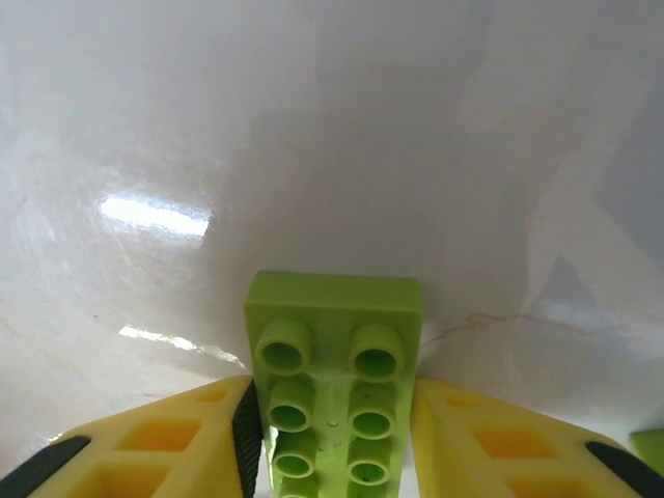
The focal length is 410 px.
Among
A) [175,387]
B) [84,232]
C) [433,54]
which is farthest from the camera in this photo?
[175,387]

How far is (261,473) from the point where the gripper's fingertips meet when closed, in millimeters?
43

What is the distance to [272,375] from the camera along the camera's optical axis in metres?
0.077

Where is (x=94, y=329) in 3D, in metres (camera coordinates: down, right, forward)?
(0.018, -0.054, 0.093)

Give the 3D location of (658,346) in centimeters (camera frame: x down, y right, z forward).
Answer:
(1.9, 6.4, 7.9)

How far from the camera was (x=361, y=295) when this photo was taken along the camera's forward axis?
0.072 meters

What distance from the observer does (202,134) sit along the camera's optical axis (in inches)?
2.63

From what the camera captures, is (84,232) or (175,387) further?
(175,387)

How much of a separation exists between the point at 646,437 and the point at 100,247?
4.92 inches

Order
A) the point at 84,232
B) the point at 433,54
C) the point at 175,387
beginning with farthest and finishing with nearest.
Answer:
the point at 175,387, the point at 84,232, the point at 433,54

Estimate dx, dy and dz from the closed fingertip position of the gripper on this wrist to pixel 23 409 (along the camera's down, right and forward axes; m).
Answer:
(0.011, -0.087, 0.019)

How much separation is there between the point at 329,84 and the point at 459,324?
0.052 metres

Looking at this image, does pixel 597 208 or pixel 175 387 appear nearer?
pixel 597 208

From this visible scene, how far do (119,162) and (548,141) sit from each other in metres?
0.071

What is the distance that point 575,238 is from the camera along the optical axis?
0.069m

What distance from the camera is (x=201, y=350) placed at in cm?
9.3

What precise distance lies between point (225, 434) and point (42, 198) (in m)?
0.056

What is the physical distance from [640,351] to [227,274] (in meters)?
0.083

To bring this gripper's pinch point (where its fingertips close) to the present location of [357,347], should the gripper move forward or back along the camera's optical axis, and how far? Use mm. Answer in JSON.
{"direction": "back", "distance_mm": 25}

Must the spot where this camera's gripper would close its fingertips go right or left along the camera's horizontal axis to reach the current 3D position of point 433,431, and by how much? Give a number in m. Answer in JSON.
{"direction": "right", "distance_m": 0.018}

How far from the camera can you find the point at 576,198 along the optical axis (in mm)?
66

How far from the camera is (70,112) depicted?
67 mm

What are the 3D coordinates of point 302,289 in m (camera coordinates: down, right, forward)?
(0.007, -0.005, 0.074)

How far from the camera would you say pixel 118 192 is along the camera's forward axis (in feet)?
0.242

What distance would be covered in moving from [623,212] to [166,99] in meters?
0.076

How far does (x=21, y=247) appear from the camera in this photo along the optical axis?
0.083 meters

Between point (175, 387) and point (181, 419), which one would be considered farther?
point (175, 387)
